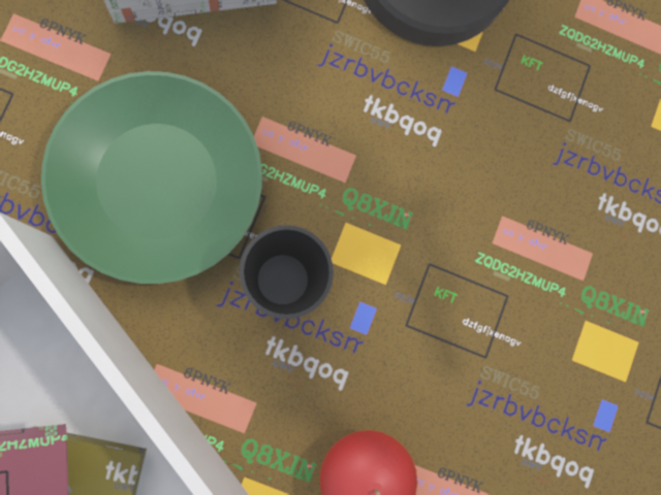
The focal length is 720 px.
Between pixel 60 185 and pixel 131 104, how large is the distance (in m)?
0.09

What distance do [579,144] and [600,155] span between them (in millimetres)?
20

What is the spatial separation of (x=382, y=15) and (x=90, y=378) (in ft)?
1.23

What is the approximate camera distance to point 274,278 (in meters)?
0.57

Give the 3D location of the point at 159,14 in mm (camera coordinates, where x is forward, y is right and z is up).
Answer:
(589, -140, 191)

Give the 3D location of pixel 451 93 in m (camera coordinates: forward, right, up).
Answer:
(0.613, 0.104, 0.132)

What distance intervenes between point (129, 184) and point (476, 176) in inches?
11.27

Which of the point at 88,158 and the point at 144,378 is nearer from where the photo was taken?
the point at 144,378

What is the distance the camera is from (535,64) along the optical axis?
0.62 metres

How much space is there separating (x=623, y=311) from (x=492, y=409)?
0.462 ft

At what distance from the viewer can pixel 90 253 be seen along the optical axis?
0.55 metres

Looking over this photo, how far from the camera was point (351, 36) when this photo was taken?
609 millimetres

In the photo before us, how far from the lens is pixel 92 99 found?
55.9 centimetres

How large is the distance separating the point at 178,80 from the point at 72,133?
0.300ft

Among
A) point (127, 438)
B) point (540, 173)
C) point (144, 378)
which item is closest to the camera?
point (144, 378)

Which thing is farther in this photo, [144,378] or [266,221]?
[266,221]

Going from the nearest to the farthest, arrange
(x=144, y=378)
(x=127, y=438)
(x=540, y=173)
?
(x=144, y=378) → (x=127, y=438) → (x=540, y=173)

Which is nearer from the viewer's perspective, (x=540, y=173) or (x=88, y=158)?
(x=88, y=158)

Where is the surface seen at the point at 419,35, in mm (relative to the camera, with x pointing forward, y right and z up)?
(594, 74, 176)

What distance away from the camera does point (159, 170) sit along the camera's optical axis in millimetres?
576

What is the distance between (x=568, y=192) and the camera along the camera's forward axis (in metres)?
0.61

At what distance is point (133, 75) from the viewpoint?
0.56 m

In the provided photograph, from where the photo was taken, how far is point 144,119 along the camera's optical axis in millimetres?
578
